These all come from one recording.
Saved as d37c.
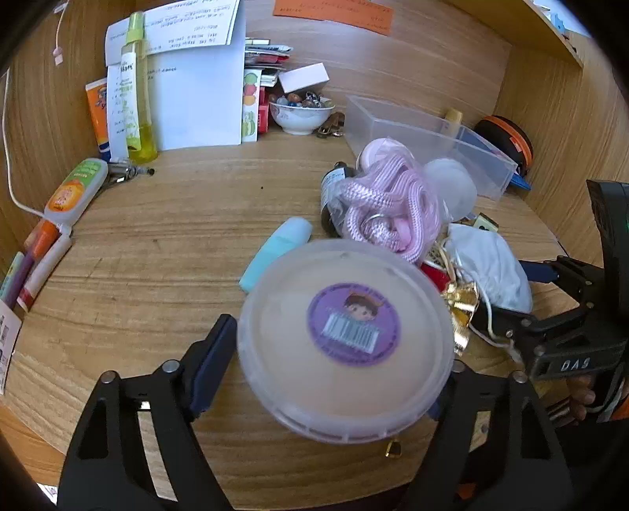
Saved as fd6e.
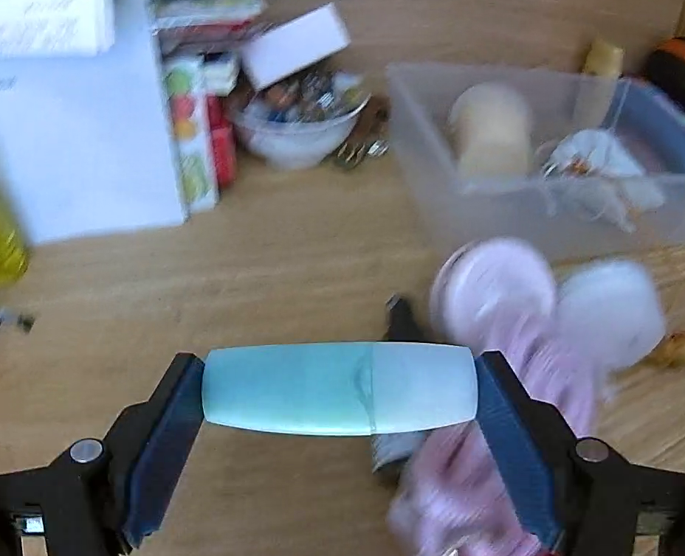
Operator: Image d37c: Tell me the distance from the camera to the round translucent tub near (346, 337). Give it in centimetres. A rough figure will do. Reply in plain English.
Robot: Estimated at 8 centimetres.
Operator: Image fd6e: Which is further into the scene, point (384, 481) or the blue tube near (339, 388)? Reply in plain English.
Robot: That would be point (384, 481).
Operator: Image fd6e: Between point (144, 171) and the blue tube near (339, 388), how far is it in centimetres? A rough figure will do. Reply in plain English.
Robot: approx 22 centimetres
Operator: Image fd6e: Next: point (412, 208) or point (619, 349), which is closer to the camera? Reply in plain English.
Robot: Point (619, 349), it seems.
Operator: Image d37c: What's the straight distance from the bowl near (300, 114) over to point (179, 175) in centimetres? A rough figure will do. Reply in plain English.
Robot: Approximately 19 centimetres.
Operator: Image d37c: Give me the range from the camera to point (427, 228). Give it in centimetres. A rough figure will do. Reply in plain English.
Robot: It's roughly 16 centimetres from the lens.
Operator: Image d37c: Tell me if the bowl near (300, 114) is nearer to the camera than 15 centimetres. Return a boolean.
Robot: false
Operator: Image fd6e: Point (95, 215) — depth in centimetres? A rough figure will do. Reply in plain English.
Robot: About 28 centimetres from the camera.
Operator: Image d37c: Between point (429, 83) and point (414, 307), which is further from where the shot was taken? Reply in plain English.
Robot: It's point (429, 83).
